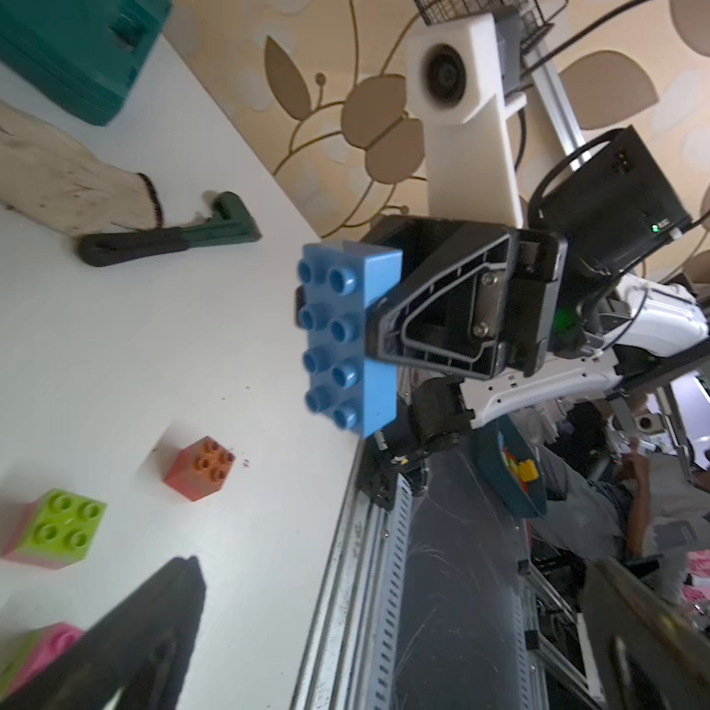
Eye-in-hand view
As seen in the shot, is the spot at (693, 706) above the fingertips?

No.

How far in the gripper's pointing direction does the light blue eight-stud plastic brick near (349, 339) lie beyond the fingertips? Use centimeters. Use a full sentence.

The light blue eight-stud plastic brick near (349, 339) lies ahead of the gripper tips, along the gripper axis, by 7 centimeters.

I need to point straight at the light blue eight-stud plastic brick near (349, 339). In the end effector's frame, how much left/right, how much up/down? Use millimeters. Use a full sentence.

The sideways and vertical offset from the gripper's axis to the light blue eight-stud plastic brick near (349, 339) is 15 millimeters to the left and 28 millimeters up.

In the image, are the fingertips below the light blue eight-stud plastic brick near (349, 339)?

Yes.

